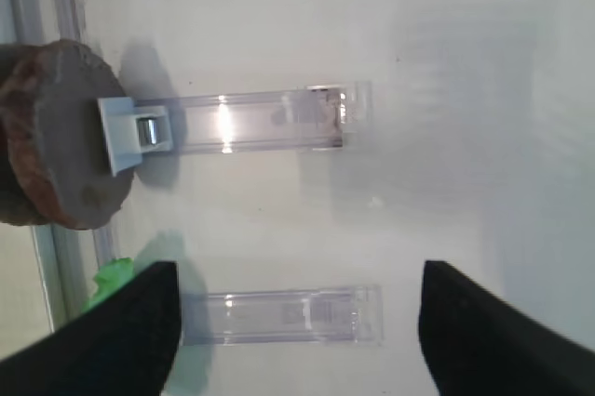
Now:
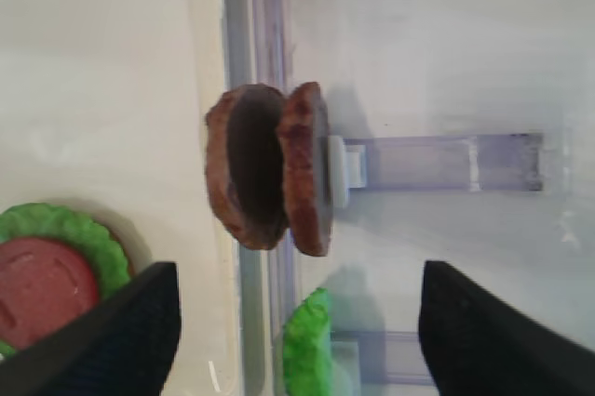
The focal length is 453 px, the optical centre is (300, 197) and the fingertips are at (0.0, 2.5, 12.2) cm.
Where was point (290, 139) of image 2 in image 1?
[5, 108]
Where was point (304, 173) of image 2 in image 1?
[24, 144]
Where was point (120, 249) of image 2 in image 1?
out of view
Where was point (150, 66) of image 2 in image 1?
out of view
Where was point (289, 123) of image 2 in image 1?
[5, 89]
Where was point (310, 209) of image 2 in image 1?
[45, 182]
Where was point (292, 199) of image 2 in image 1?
[21, 173]
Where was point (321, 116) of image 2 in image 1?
[85, 77]
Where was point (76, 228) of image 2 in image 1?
out of view
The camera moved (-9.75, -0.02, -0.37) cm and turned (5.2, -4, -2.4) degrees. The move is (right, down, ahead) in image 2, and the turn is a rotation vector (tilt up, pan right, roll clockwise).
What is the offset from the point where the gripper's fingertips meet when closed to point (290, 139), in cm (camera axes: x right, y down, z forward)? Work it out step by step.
Match in image 1: (5, 108)
Lens distortion: small
With the camera's turn undone = (5, 108) rotated by (-5.2, 4, 2.4) degrees = (55, 142)
Parallax in x = 55 − 290 = -235 px
Pixels from centre = 55 − 300 = -245 px
Depth = (focal length × move right − pixels from centre × move ahead) / parallax = (453 × (-9.75) − (-245) × (-0.37)) / (-235) = (-4416.75 − 90.65) / (-235) = -4507.4 / (-235) = 19.2 cm
Right of the camera = (x − centre x) × depth / focal length = (290 − 300) × 19.2 / 453 = -0.4 cm
Down from the camera = (y − centre y) × depth / focal length = (139 − 197) × 19.2 / 453 = -2.5 cm
Offset = (right, down, depth) − fingertips = (-0.4, -2.5, 19.2) − (0.0, 2.5, 12.2) = (-0.4, -5.0, 7.0) cm
Between the fingers? no
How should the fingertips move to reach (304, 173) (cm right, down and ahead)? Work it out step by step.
Match in image 1: (24, 144)
Lens distortion: small
With the camera's turn undone = (24, 144) rotated by (-5.2, 4, 2.4) degrees = (69, 176)
Parallax in x = 69 − 304 = -235 px
Pixels from centre = 69 − 300 = -231 px
Depth = (focal length × move right − pixels from centre × move ahead) / parallax = (453 × (-9.75) − (-231) × (-0.37)) / (-235) = (-4416.75 − 85.47) / (-235) = -4502.22 / (-235) = 19.2 cm
Right of the camera = (x − centre x) × depth / focal length = (304 − 300) × 19.2 / 453 = 0.2 cm
Down from the camera = (y − centre y) × depth / focal length = (173 − 197) × 19.2 / 453 = -1.0 cm
Offset = (right, down, depth) − fingertips = (0.2, -1.0, 19.2) − (0.0, 2.5, 12.2) = (0.2, -3.5, 7.0) cm
Between the fingers? no
